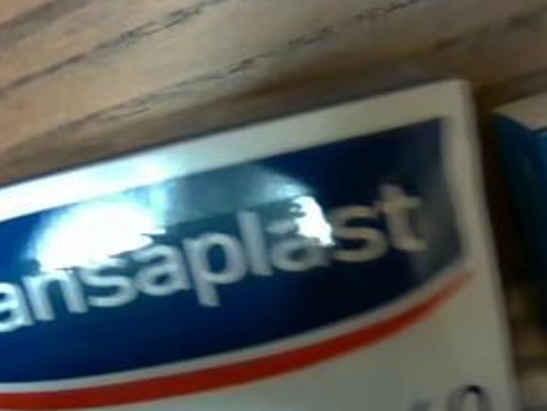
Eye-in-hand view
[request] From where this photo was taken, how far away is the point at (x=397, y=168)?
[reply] 64 mm, roughly.
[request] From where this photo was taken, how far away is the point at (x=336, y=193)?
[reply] 63 mm, roughly.
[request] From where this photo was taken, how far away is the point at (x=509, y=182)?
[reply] 100 mm, roughly.
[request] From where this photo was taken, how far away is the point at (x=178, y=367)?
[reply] 68 mm, roughly.
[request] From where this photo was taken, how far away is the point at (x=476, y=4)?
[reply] 100 mm, roughly.
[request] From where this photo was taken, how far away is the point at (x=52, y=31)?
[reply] 107 mm, roughly.
